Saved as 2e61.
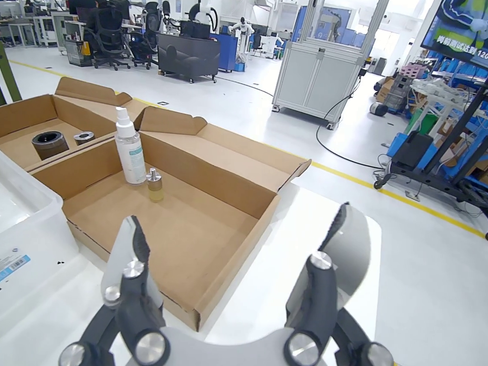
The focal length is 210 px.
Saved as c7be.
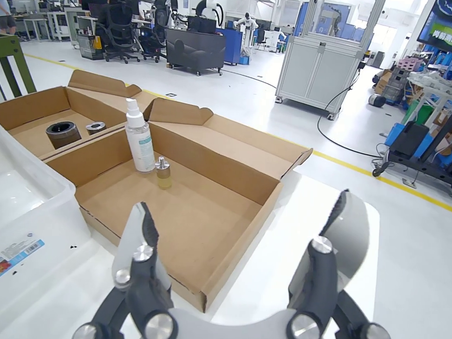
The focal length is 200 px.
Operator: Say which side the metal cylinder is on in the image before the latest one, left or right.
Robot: Left.
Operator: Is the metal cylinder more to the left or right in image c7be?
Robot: Left.
